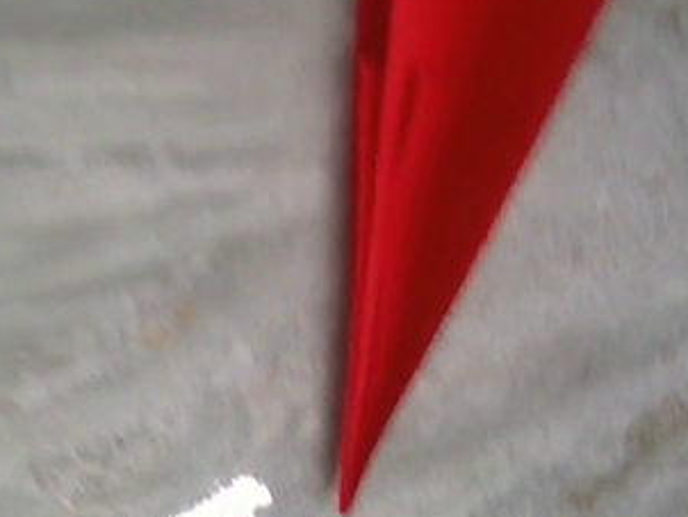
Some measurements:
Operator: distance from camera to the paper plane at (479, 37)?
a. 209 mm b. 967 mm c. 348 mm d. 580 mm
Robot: a. 209 mm
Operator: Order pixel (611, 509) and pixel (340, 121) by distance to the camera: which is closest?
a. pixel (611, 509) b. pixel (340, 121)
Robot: b. pixel (340, 121)
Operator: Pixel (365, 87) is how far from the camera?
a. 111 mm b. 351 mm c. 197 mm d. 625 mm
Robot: c. 197 mm
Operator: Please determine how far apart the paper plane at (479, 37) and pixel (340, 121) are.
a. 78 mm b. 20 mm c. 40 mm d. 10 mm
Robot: c. 40 mm
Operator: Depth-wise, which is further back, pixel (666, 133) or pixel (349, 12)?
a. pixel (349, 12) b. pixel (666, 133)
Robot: b. pixel (666, 133)
